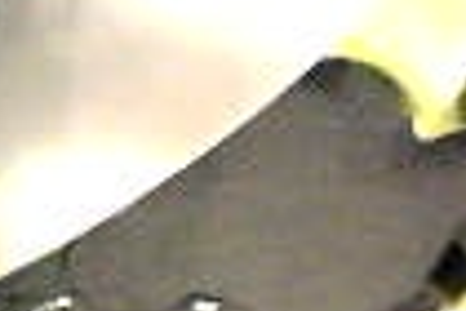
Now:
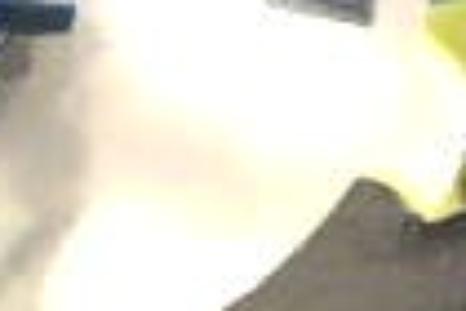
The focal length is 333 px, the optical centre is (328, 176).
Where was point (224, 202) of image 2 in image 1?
out of view
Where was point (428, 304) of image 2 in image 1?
[416, 231]
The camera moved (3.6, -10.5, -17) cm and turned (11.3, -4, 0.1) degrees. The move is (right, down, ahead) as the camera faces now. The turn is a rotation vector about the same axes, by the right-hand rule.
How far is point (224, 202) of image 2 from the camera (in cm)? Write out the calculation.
Same point in image 1: out of view, so can't triangulate
Depth by eye: about 31.8 cm
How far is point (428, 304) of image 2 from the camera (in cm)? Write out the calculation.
Same point in image 1: (416, 231)
Lens distortion: too large to triangulate
Depth by eye: about 208.9 cm
